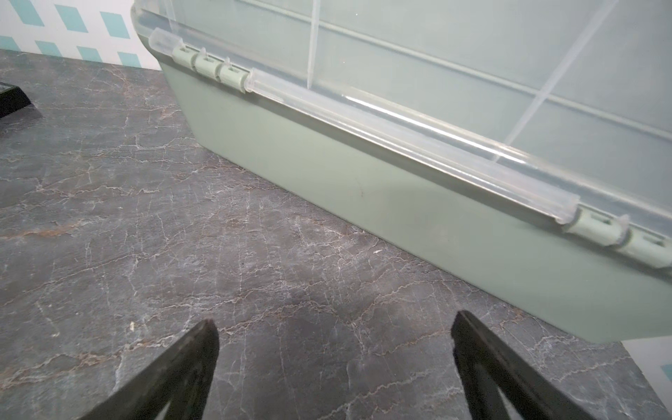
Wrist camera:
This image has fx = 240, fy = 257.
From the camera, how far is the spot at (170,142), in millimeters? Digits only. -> 269
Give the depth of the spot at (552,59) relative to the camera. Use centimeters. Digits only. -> 9.8
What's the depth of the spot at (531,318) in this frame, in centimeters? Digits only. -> 19.4
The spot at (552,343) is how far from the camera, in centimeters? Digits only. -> 18.3
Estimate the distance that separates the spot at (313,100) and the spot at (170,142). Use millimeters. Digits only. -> 218
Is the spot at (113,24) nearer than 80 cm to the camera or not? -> Yes
